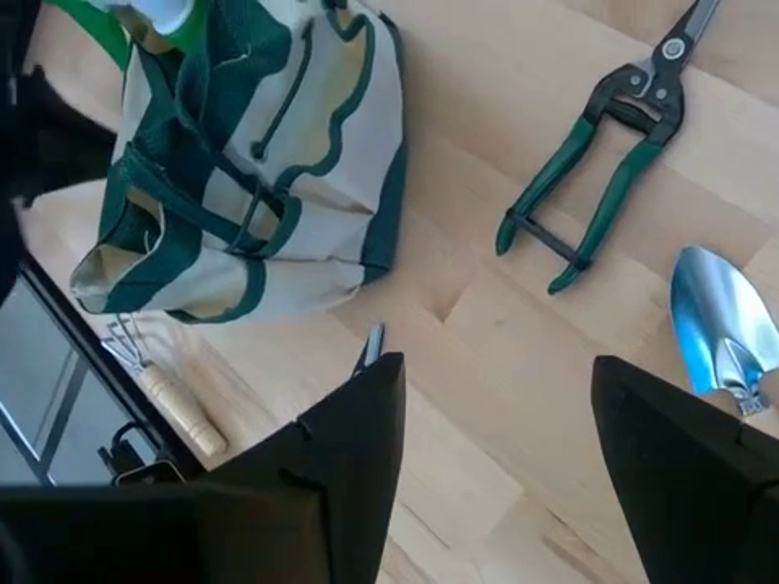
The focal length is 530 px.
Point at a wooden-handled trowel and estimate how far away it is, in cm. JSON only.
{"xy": [726, 331], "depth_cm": 24.4}
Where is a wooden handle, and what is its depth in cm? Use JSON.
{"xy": [182, 406], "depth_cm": 41.4}
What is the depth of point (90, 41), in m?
0.479
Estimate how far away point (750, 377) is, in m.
0.241
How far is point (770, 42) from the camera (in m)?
0.240
